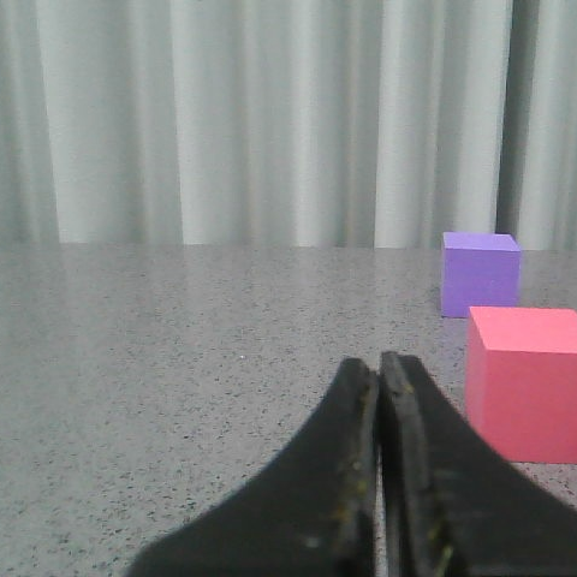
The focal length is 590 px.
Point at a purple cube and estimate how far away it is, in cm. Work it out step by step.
Position in the image: (481, 263)
Edges: (443, 274), (518, 277)
Apparent span = √((518 − 443)² + (277 − 274)²) = 75 px
Physical span ≈ 6.1 cm
Depth = focal length × physical span / apparent span = 590 × 6.1 / 75 = 48.0 cm
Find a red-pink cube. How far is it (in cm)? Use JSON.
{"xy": [537, 363], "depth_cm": 28.4}
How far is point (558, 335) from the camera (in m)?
0.300
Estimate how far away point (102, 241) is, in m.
0.725
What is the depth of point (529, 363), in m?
0.285
